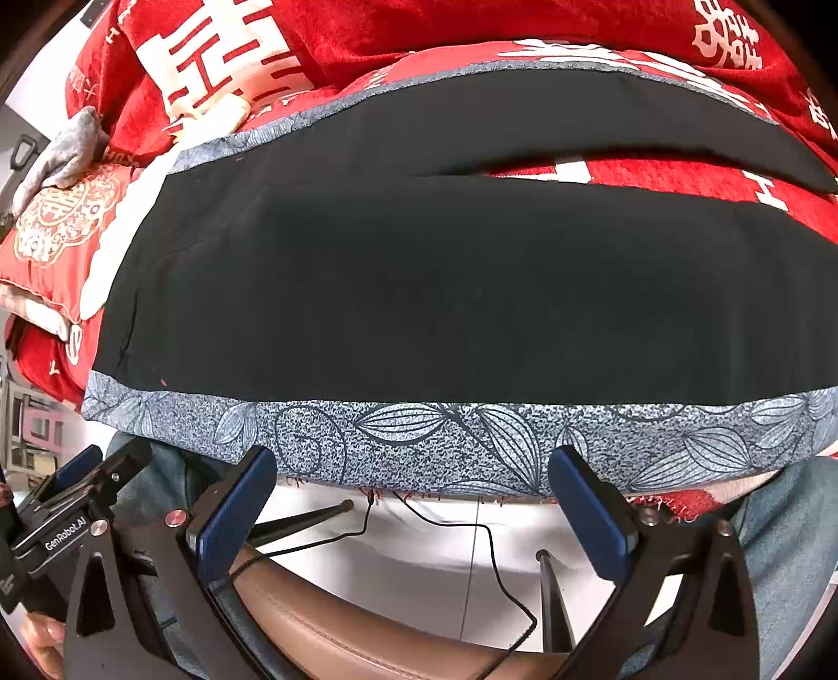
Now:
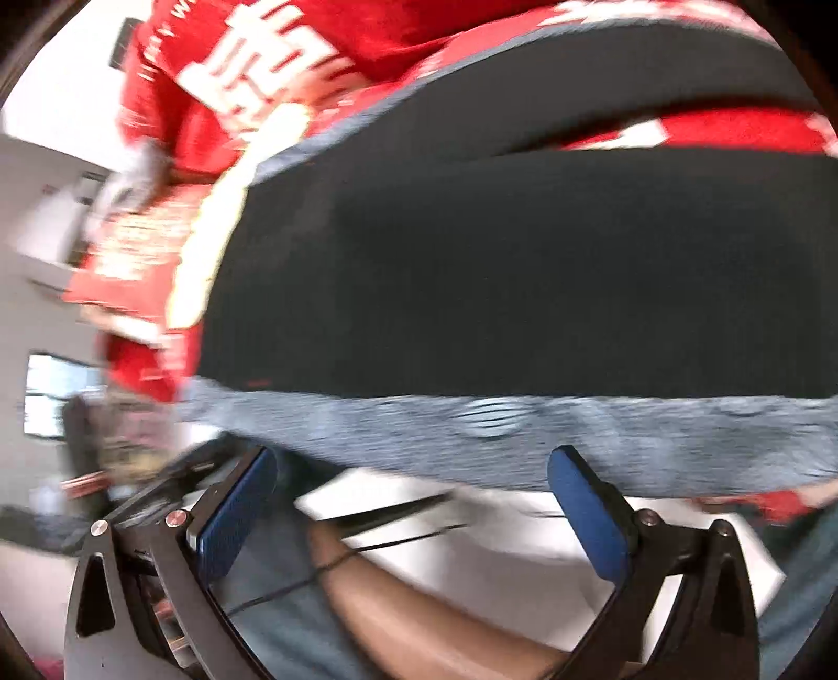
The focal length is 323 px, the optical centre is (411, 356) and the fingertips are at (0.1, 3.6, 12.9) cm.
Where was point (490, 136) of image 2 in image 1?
[426, 156]
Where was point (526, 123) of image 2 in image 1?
[465, 148]
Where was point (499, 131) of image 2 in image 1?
[437, 153]
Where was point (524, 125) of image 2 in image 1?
[463, 150]
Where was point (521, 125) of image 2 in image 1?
[460, 149]
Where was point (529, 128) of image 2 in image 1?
[467, 154]
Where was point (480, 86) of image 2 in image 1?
[425, 109]
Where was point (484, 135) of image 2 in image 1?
[418, 158]
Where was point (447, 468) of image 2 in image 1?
[365, 472]
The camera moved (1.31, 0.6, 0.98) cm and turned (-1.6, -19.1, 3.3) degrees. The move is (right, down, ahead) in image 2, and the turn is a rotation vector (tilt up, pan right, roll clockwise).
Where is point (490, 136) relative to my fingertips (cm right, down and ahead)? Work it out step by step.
In image 1: (426, 156)
Lens distortion: too large to triangulate
Depth ≈ 16.1 cm
Right of the camera ≈ 4.9 cm
Down from the camera ≈ -13.6 cm
From the fingertips = (right, down, depth) − fingertips = (4.9, -13.6, 16.1) − (0.1, 3.6, 12.9) = (4.8, -17.2, 3.2) cm
Between the fingers? no
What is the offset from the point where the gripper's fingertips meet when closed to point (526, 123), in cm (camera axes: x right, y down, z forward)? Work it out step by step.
In image 1: (465, 148)
Lens distortion: too large to triangulate
Depth ≈ 14.7 cm
Right of the camera ≈ 6.8 cm
Down from the camera ≈ -13.9 cm
From the fingertips = (right, down, depth) − fingertips = (6.8, -13.9, 14.7) − (0.1, 3.6, 12.9) = (6.7, -17.5, 1.8) cm
Between the fingers? no
